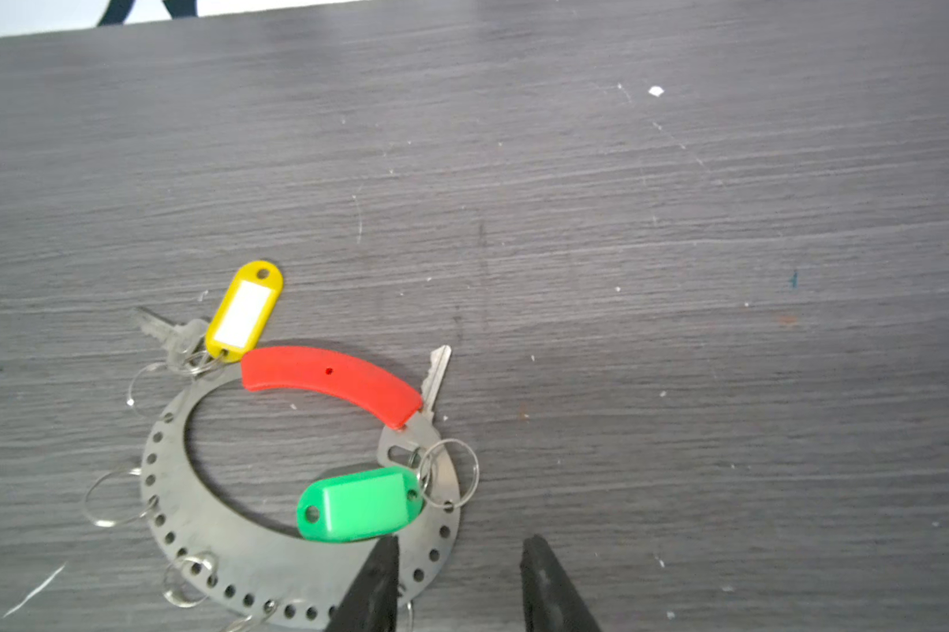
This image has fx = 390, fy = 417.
### Suppose two copies of the yellow key at column 254, row 289 slid sideways at the same speed in opposite directions. Which way, right or left, is the one that exits the photo first going?
left

### If you had to nudge the yellow key at column 254, row 289 into the gripper's reach, which direction, left or right, in the camera frame would you nudge it?
right

